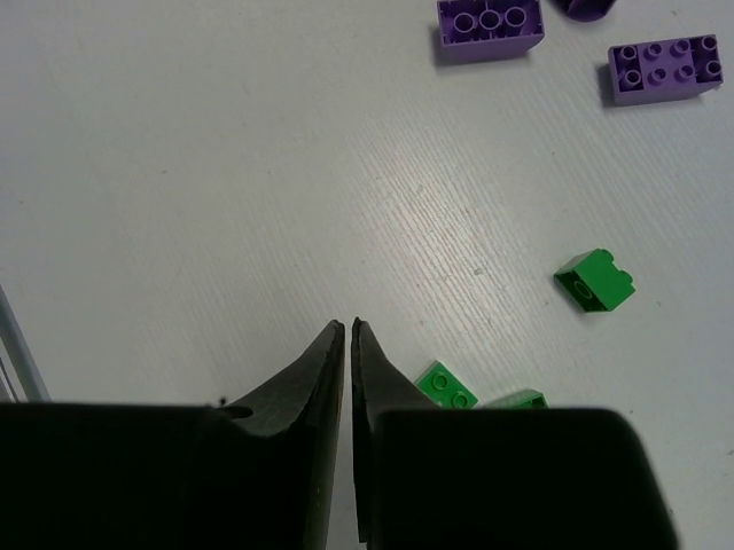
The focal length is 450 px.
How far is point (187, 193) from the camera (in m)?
0.301
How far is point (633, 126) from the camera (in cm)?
28.9
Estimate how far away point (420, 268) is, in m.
0.288
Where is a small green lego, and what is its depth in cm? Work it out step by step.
Position in the image: (592, 280)
Edges: (576, 258), (618, 305)
Size in pixels = √((618 - 576)² + (305 - 258)²) = 63 px
Real size ≈ 3.4 cm
Depth = focal length × real size / size in pixels = 450 × 3.4 / 63 = 24.3 cm
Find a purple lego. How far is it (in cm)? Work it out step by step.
Position in the image: (681, 68)
Edges: (662, 41), (669, 100)
Size in pixels = √((669 - 662)² + (100 - 41)²) = 59 px
Real size ≈ 3.5 cm
Depth = focal length × real size / size in pixels = 450 × 3.5 / 59 = 26.7 cm
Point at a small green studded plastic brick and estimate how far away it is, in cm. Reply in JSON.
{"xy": [439, 384], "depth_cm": 26.4}
